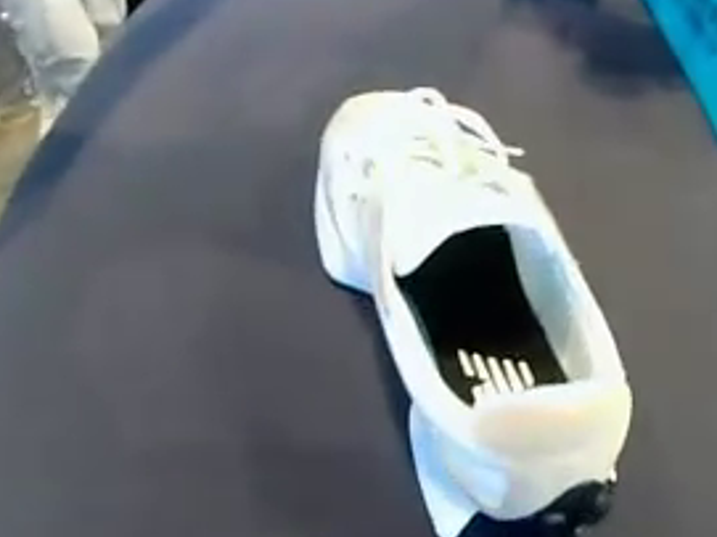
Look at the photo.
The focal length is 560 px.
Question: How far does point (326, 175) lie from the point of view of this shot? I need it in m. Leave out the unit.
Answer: 0.329

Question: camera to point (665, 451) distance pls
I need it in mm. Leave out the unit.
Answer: 250

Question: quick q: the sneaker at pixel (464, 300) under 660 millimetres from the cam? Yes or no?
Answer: yes

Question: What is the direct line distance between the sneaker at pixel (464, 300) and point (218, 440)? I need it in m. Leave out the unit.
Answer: 0.152

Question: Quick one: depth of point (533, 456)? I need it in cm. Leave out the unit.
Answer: 16.7

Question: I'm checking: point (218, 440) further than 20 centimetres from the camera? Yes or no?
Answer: yes

